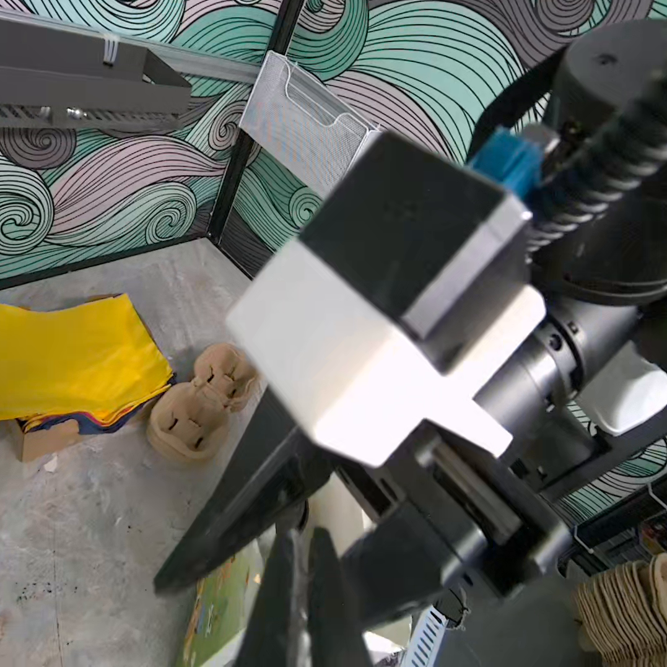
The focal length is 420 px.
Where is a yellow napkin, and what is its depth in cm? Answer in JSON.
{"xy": [79, 358], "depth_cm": 62.0}
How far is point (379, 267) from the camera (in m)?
0.07
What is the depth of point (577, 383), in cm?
15.1
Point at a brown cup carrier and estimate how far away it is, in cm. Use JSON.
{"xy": [195, 407], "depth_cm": 65.1}
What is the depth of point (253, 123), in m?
0.86
